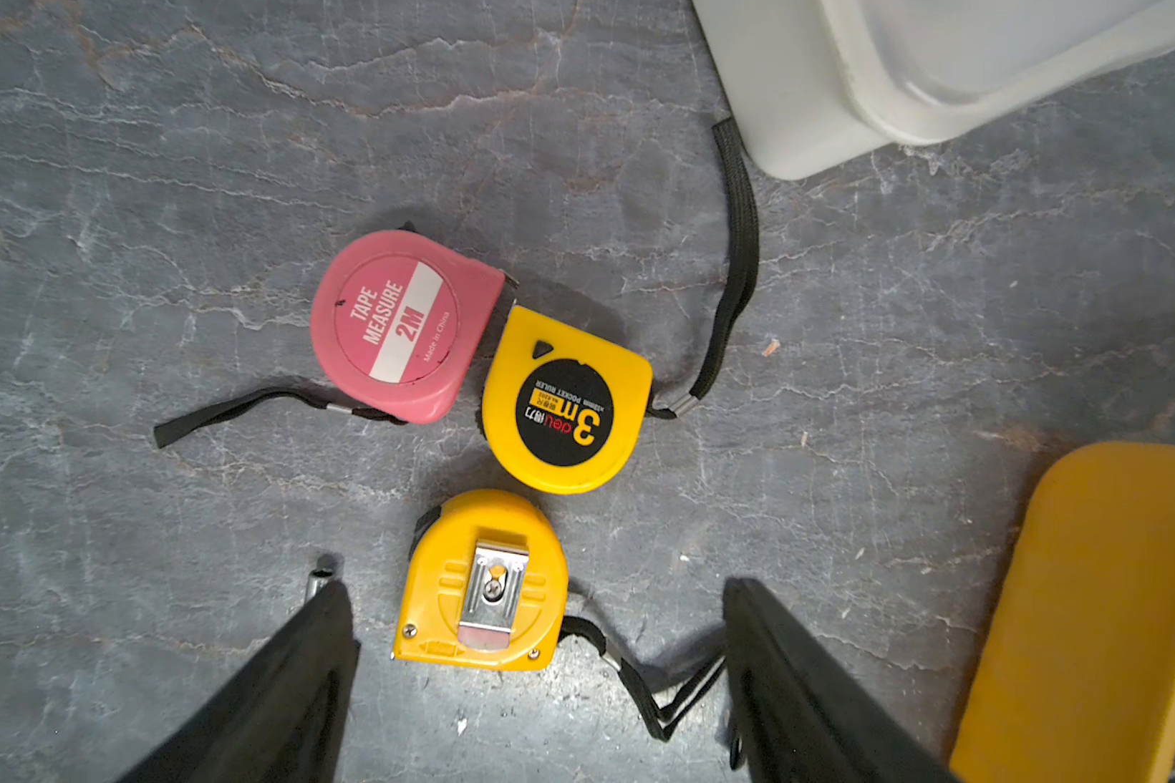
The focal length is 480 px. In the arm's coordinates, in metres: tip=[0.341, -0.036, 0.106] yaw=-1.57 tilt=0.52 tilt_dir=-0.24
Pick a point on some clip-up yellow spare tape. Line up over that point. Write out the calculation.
Clip-up yellow spare tape: pixel (480, 638)
Where the gripper would land: (504, 498)
Gap right in the image ≈ -0.009 m
Gap up in the image ≈ -0.043 m
Image right, in the arm's axes = (cos(yaw), sin(yaw)) = (cos(-1.57), sin(-1.57)) = (0.001, -1.000)
Image up, in the arm's axes = (-sin(yaw), cos(yaw)) = (1.000, 0.001)
Move = gap right × image right + gap up × image up = -0.009 × (0.001, -1.000) + (-0.043) × (1.000, 0.001) = (-0.043, 0.009) m
Target = tip + move = (0.341, -0.036) + (-0.043, 0.009) = (0.298, -0.027) m
Distance to move = √((-0.043)² + 0.009²) = 0.044 m
Lined up before the move (within 0.02 m)? 0.044 ≥ 0.02, so no
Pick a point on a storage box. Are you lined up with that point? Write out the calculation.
Storage box: pixel (1097, 609)
Where the gripper would land: (504, 498)
Gap right in the image ≈ 0.213 m
Gap up in the image ≈ -0.039 m
Image right, in the arm's axes = (cos(yaw), sin(yaw)) = (cos(-1.57), sin(-1.57)) = (0.001, -1.000)
Image up, in the arm's axes = (-sin(yaw), cos(yaw)) = (1.000, 0.001)
Move = gap right × image right + gap up × image up = 0.213 × (0.001, -1.000) + (-0.039) × (1.000, 0.001) = (-0.039, -0.213) m
Target = tip + move = (0.341, -0.036) + (-0.039, -0.213) = (0.302, -0.249) m
Distance to move = √((-0.039)² + (-0.213)²) = 0.217 m
Lined up (within 0.02 m)? 0.217 ≥ 0.02, so no
